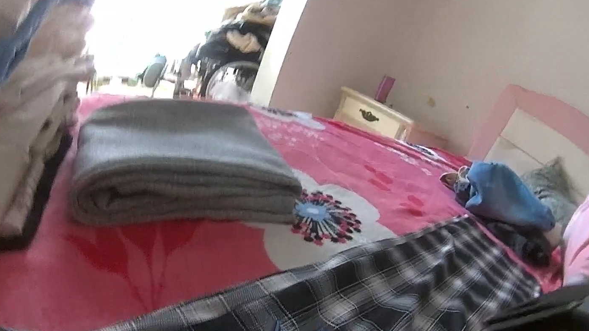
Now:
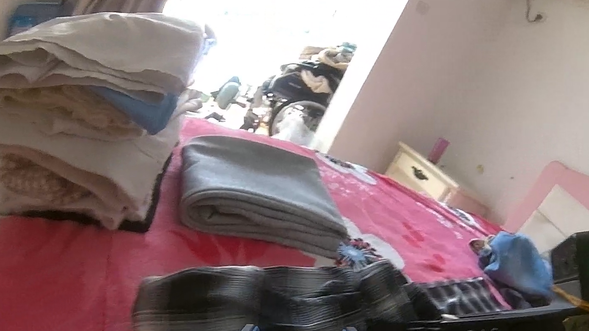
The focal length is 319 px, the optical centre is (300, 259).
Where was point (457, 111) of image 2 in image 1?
[398, 48]
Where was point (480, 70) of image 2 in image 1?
[417, 4]
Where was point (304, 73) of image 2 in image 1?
[229, 34]
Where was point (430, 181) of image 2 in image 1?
[382, 122]
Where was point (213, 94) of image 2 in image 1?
[139, 76]
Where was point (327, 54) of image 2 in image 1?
[251, 10]
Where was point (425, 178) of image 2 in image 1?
[375, 119]
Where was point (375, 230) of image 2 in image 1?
[335, 179]
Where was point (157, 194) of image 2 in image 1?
[43, 192]
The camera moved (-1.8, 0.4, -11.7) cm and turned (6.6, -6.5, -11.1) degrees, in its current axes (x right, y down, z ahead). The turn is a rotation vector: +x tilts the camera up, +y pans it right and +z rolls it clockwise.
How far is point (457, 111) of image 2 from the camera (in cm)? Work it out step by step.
Match in image 1: (398, 48)
Lens distortion: too large to triangulate
Estimated depth ≈ 182.3 cm
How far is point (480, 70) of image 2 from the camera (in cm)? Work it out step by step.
Match in image 1: (417, 4)
Lens distortion: too large to triangulate
Estimated depth ≈ 165.1 cm
